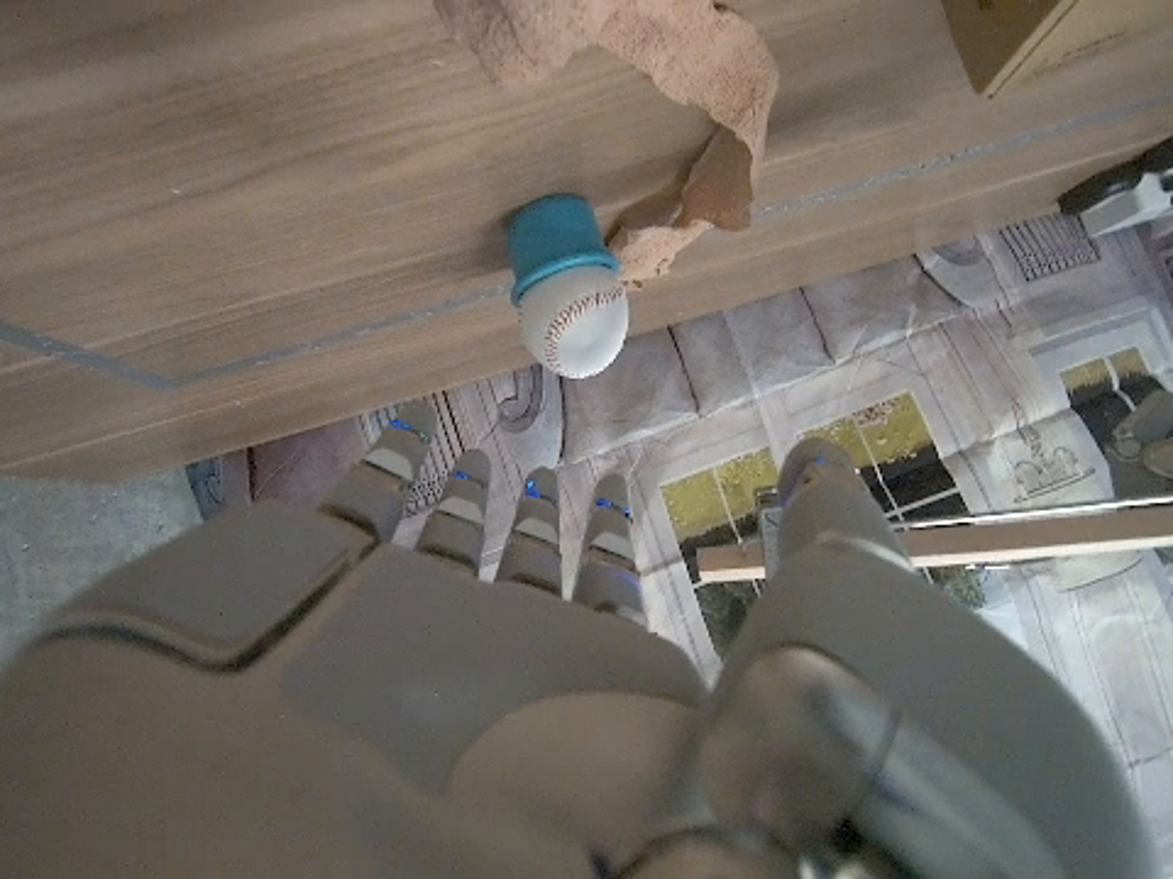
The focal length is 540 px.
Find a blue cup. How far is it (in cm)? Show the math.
Location: (553, 233)
Opposite edges: (510, 257), (596, 228)
Apparent size = √((596 − 510)² + (257 − 228)²) = 91 px
Real size ≈ 5.6 cm
Distance = focal length × real size ÷ apparent size = 540 × 5.6 ÷ 91 = 33.2 cm
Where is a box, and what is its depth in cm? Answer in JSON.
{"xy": [1022, 37], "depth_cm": 20.7}
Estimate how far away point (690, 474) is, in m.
0.713
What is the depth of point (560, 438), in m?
0.722
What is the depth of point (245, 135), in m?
0.222
